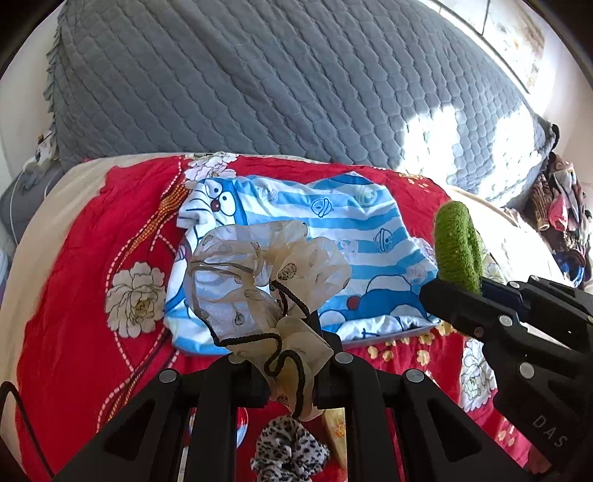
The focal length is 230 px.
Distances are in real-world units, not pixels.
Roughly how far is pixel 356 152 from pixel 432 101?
1.184ft

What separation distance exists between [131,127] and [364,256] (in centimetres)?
54.4

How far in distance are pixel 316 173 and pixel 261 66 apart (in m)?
0.282

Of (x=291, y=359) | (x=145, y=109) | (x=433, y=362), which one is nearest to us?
(x=291, y=359)

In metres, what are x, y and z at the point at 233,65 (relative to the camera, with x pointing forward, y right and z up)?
(0.355, -0.124, 0.400)

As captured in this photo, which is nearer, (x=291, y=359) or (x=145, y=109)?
(x=291, y=359)

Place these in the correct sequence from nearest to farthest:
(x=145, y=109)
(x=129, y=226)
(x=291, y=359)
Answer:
(x=291, y=359), (x=129, y=226), (x=145, y=109)

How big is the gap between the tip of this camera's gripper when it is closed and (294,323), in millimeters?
42

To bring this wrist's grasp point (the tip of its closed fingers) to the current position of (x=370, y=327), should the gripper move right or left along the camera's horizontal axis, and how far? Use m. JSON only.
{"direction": "right", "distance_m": 0.091}

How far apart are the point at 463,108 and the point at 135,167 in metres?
1.073

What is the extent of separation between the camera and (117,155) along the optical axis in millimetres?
383

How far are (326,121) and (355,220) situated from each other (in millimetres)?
333

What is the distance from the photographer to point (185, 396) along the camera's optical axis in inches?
2.44

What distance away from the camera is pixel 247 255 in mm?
97

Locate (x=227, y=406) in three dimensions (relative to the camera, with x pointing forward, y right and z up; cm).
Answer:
(5.4, -1.9, -4.5)

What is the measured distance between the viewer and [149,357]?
0.606 ft

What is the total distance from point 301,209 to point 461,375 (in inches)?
13.94

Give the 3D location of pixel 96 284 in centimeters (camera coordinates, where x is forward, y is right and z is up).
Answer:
(21.1, -24.9, -4.0)

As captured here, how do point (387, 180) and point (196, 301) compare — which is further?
point (387, 180)

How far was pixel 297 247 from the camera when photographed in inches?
3.87

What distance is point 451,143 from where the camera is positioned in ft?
2.222

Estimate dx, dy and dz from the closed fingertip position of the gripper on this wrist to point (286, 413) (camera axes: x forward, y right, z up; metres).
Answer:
(0.050, -0.005, -0.118)

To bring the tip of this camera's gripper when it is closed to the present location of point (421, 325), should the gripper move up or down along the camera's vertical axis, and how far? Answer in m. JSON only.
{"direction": "down", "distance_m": 0.059}

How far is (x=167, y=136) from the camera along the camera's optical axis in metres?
0.415

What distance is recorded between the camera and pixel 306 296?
96 mm

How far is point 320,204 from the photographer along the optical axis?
0.354 metres

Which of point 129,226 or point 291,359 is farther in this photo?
point 129,226
